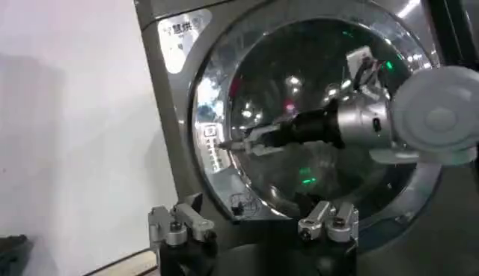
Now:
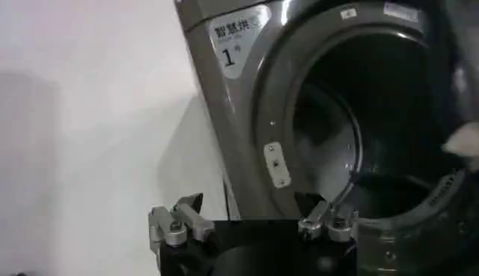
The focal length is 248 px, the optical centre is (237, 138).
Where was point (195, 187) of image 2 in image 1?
hidden
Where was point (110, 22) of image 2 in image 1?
[111, 14]
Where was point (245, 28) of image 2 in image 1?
[188, 29]
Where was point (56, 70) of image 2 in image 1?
[60, 56]
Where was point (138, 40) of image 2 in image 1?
[136, 32]
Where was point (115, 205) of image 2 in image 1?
[105, 183]
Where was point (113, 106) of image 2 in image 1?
[109, 92]
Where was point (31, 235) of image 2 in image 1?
[30, 204]
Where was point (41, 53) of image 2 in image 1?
[48, 40]
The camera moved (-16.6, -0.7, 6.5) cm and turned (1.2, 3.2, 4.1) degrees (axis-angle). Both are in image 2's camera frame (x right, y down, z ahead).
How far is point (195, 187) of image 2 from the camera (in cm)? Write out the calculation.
In image 1: hidden, so can't triangulate
Estimated depth ≈ 124.8 cm
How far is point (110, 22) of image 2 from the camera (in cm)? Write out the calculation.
In image 1: (111, 14)
Lens distortion: small
With the camera's turn undone = (111, 14) rotated by (-1.2, -3.2, -4.1) degrees = (86, 27)
Disparity in x = 86 - 110 = -24 px
Pixels from centre = 86 - 237 = -151 px
Depth = (focal length * move right - pixels from centre * move ahead) / disparity = (248 * (-16.6) - (-151) * 6.5) / (-24) = (-4116.8 - (-981.5)) / (-24) = -3135.3 / (-24) = 130.6 cm
